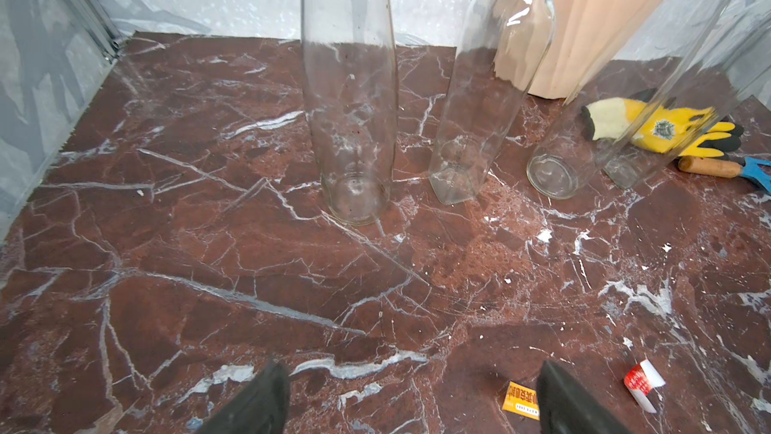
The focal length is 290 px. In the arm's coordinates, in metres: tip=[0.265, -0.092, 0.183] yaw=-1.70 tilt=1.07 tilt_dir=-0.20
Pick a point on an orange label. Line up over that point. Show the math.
Orange label: at (520, 402)
Where the gripper would land: (384, 406)
Error right in the picture ≈ 0.114 m
Error up in the picture ≈ 0.002 m
Picture right, in the arm's axes = (cos(yaw), sin(yaw)) = (cos(-1.70), sin(-1.70)) = (-0.129, -0.992)
Picture up, in the arm's axes = (-sin(yaw), cos(yaw)) = (0.992, -0.129)
Move = error right · picture right + error up · picture up = 0.114 · (-0.129, -0.992) + 0.002 · (0.992, -0.129) = (-0.013, -0.113) m
New position = tip + move = (0.265, -0.092) + (-0.013, -0.113) = (0.252, -0.205) m
Distance to move = √((-0.013)² + (-0.113)²) = 0.114 m
Lined up to begin with (within 0.02 m)? 0.114 ≥ 0.02, so no
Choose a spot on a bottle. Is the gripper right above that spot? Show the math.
Bottle: at (508, 20)
Where the gripper would land: (384, 406)
Error right in the picture ≈ 0.064 m
Error up in the picture ≈ 0.198 m
Picture right, in the arm's axes = (cos(yaw), sin(yaw)) = (cos(-1.70), sin(-1.70)) = (-0.129, -0.992)
Picture up, in the arm's axes = (-sin(yaw), cos(yaw)) = (0.992, -0.129)
Move = error right · picture right + error up · picture up = 0.064 · (-0.129, -0.992) + 0.198 · (0.992, -0.129) = (0.188, -0.089) m
New position = tip + move = (0.265, -0.092) + (0.188, -0.089) = (0.453, -0.181) m
Distance to move = √(0.188² + (-0.089)²) = 0.208 m
Lined up (within 0.02 m)? 0.208 ≥ 0.02, so no
